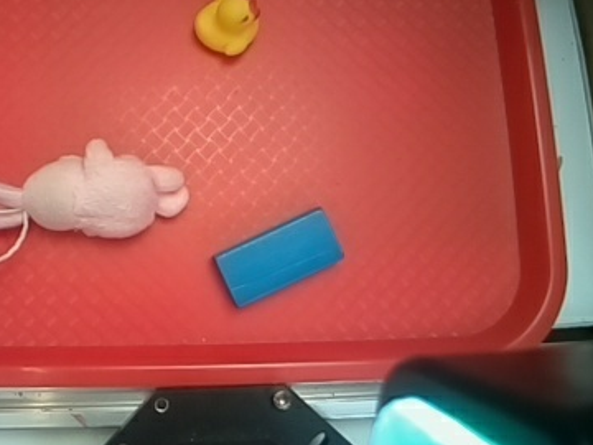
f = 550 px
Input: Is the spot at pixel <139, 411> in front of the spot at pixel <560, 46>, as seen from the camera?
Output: yes
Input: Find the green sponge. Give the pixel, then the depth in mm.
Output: I can't answer that: there isn't a green sponge in the photo.
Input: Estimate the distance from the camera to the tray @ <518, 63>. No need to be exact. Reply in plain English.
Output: 327 mm or so.
